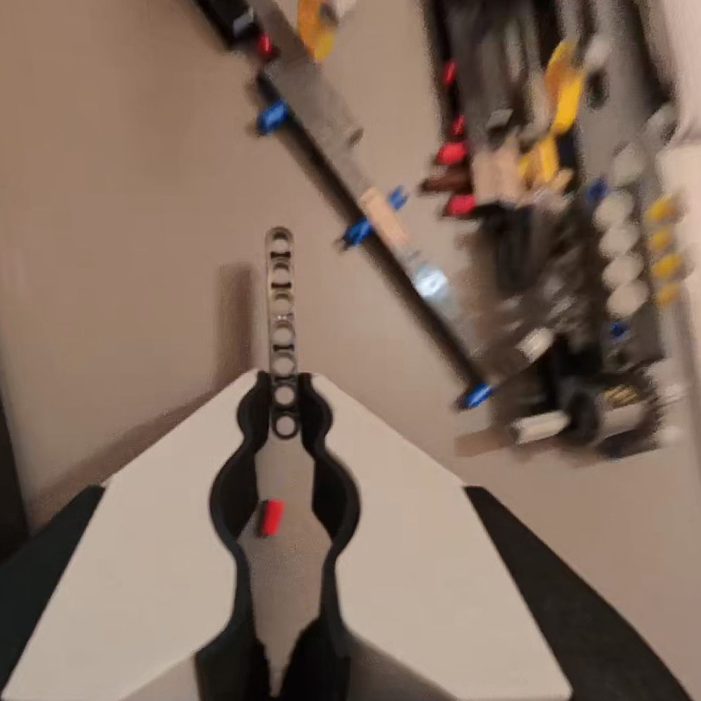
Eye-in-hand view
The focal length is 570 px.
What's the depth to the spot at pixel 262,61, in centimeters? 17.9
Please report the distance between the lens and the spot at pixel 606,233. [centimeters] 17.0
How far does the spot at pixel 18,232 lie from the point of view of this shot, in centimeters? 14.6
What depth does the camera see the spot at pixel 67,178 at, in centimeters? 15.3
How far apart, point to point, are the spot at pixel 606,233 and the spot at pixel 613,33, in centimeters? 9.7
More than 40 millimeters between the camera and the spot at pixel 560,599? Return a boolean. true
